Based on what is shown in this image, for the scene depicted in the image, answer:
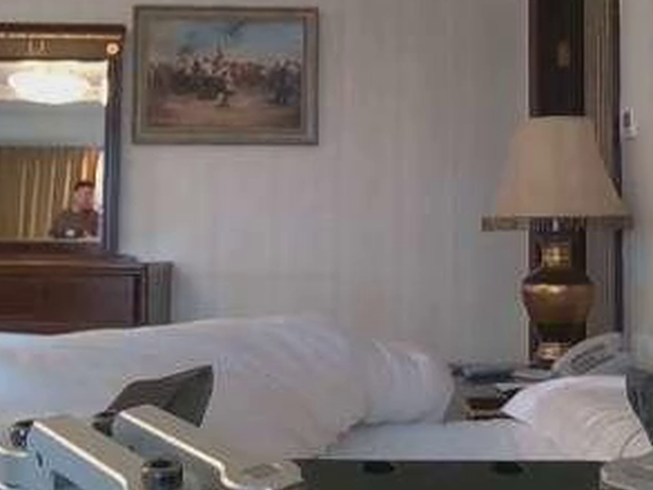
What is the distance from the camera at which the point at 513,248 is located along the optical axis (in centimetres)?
356.2

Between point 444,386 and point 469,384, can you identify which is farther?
point 469,384

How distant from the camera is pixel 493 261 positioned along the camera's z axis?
3.563m

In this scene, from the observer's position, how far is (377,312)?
356.7 cm

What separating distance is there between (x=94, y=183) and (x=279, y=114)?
79.2cm

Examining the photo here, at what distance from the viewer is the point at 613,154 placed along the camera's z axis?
2.498 meters

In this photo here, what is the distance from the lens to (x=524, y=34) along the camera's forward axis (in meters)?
3.567

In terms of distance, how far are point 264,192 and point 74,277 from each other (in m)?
0.827

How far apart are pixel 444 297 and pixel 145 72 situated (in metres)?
1.526

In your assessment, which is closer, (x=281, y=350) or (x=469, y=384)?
(x=281, y=350)

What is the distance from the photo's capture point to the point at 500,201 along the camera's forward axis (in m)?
2.385

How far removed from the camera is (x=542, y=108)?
11.221 ft

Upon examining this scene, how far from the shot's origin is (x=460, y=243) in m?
3.565

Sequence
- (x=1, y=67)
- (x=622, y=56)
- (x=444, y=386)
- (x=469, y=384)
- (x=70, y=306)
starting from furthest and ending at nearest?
(x=1, y=67) > (x=70, y=306) > (x=622, y=56) > (x=469, y=384) > (x=444, y=386)

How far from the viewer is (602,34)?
8.388 feet

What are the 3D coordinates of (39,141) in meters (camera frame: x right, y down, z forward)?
(-1.154, -0.422, 3.558)

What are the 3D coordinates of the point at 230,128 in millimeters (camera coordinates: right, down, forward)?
(-389, -481, 3570)

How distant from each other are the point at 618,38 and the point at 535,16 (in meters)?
1.030

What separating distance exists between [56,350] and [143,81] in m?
2.747

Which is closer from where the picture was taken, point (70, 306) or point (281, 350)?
point (281, 350)

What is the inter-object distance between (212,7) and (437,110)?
40.14 inches

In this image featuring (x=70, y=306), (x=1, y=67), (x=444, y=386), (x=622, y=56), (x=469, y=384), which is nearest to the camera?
(x=444, y=386)

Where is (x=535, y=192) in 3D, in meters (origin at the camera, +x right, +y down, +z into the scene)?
(0.555, -0.140, 2.283)
